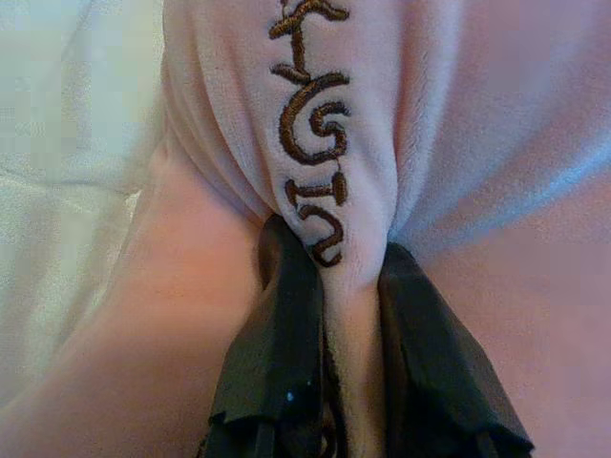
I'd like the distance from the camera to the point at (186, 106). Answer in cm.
8.6cm.
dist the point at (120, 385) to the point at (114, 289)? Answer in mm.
24mm.
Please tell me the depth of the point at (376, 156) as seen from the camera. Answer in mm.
75mm.
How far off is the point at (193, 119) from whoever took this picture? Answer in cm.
8.7cm.
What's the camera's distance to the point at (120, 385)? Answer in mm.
78mm.
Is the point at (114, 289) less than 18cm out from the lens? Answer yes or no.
Yes.
